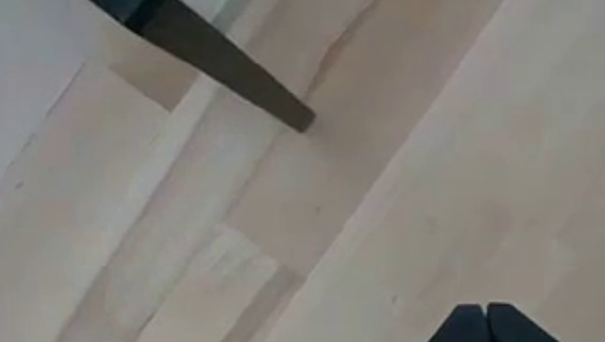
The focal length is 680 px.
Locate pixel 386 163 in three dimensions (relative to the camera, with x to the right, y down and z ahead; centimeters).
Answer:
(3.9, -0.3, 30.9)

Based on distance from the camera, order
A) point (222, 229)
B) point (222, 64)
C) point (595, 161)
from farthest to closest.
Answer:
point (222, 229), point (595, 161), point (222, 64)

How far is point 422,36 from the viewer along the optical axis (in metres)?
0.310

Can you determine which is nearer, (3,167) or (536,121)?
(536,121)

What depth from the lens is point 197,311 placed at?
0.320m

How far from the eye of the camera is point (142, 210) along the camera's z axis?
1.076 feet

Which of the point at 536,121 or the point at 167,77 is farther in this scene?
the point at 167,77

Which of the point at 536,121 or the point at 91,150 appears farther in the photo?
the point at 91,150

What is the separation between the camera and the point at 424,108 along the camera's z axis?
1.009 feet

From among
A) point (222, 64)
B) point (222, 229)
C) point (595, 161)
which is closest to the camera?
point (222, 64)

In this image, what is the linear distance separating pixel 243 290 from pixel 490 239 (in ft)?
0.375

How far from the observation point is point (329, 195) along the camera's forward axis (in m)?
0.313

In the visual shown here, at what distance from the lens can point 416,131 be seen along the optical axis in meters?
0.308

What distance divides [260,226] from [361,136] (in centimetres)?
6.2

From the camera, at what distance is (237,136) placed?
1.057 ft

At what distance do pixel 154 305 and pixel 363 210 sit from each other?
0.105m

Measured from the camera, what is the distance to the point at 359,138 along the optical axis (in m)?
0.312

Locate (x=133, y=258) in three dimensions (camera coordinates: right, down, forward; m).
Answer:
(-0.076, 0.041, 0.327)

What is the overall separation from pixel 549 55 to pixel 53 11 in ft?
0.751

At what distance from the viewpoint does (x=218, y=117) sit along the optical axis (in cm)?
32.4

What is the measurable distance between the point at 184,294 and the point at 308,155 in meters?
0.085

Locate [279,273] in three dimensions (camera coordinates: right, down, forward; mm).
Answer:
(-10, 47, 314)

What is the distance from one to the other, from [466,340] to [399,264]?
0.221 meters
